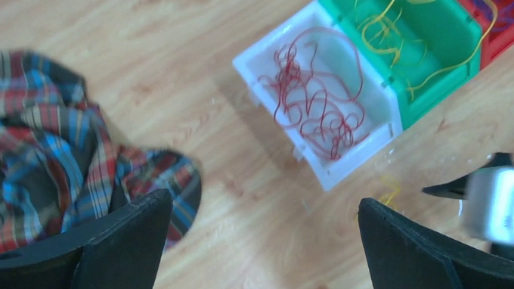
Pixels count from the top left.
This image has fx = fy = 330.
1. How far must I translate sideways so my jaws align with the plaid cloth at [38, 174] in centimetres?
left 24.9cm
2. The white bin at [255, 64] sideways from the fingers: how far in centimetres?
left 1.4cm
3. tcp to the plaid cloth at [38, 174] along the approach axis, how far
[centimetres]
around 12.7cm
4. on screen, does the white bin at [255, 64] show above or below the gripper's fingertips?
above
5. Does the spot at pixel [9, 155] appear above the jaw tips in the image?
yes
